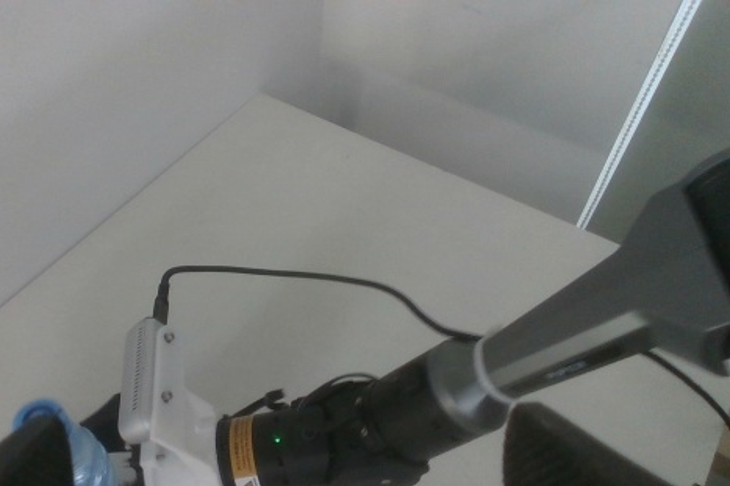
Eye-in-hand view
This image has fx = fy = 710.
Question: Which direction along each gripper axis, and how far, to get the fingertips on the bottle in m? No need to be exact.
Answer: left by 0.11, down by 0.20 and forward by 0.26

